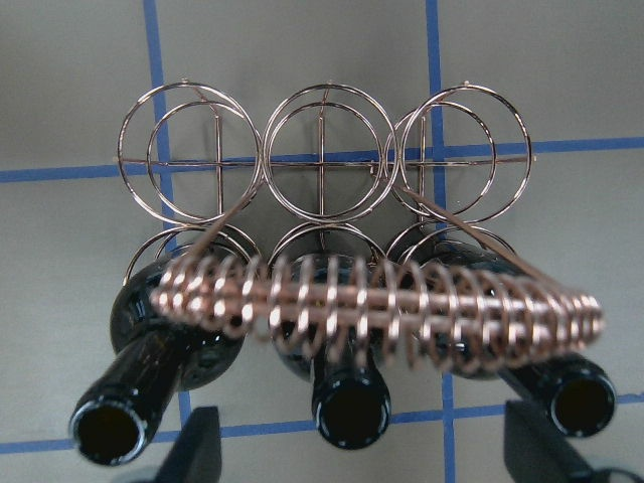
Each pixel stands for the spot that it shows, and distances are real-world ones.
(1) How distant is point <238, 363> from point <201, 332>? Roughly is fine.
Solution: 20cm
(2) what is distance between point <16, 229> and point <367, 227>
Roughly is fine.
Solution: 30cm
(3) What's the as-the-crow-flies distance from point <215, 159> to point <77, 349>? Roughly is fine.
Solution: 21cm
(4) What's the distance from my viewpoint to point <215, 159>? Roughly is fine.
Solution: 40cm
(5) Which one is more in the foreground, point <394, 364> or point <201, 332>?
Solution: point <201, 332>
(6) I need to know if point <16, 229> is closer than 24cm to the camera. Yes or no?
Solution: no
